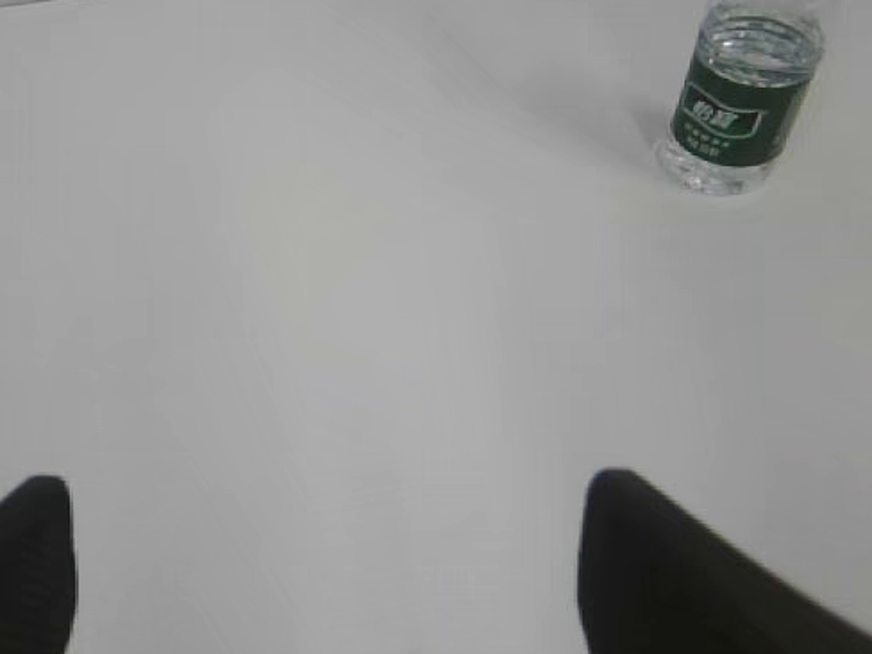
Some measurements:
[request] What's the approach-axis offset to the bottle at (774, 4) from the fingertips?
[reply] 34.5 cm
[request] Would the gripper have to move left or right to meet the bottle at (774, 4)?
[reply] right
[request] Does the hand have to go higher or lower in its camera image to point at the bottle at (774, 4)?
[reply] up
